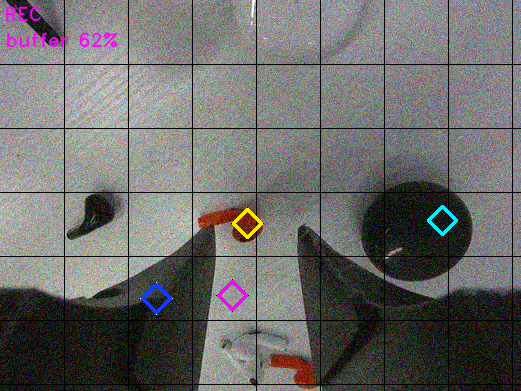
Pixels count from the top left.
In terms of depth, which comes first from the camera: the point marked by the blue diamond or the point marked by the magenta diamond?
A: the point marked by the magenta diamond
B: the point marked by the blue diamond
B: the point marked by the blue diamond
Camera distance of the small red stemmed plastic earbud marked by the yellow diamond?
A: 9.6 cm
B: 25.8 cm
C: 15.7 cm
C: 15.7 cm
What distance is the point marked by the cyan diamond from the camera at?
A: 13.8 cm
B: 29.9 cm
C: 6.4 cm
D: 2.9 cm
A: 13.8 cm
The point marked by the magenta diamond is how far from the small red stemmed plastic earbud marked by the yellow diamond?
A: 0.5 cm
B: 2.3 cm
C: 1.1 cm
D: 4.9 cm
D: 4.9 cm
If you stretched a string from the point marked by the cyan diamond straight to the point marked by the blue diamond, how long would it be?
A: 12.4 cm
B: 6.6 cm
A: 12.4 cm
